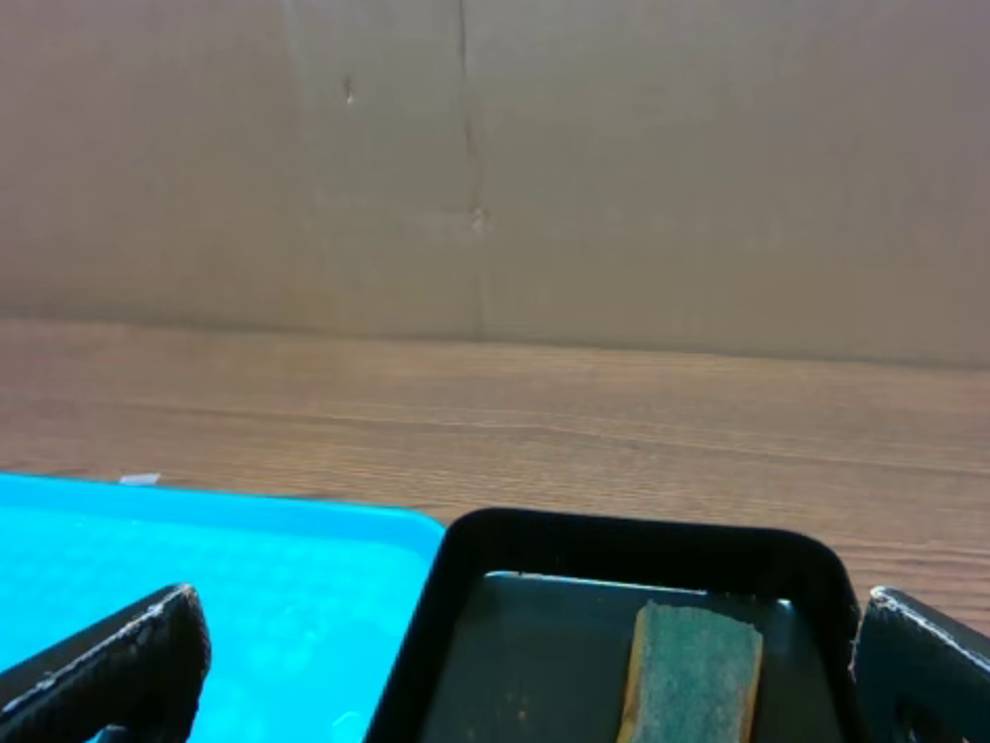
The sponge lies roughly 0.21 m from the fingertips.
